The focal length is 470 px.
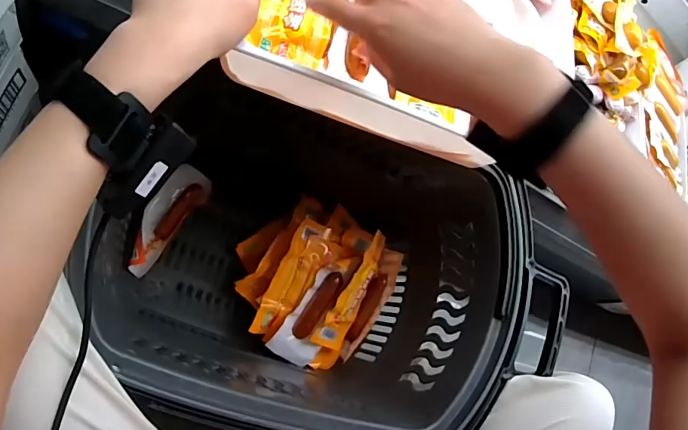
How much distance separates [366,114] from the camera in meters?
0.39

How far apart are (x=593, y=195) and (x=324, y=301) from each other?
509 mm

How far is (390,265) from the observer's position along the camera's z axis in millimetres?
723

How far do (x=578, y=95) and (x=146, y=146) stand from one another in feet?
0.80

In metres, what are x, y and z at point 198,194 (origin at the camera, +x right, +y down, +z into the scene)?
(-0.225, -0.030, 0.697)

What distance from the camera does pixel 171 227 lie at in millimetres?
675

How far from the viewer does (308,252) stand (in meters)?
0.69

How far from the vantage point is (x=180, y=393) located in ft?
1.18

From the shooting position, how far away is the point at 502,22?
0.49 m

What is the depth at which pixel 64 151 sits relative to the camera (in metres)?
0.19

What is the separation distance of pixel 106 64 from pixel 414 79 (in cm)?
17.4

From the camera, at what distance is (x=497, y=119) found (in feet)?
0.80

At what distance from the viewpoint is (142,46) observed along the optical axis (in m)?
0.21

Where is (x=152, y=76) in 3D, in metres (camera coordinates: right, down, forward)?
(-0.098, -0.070, 0.217)

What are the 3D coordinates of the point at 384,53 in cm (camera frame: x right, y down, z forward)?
(2.5, -9.6, 26.7)
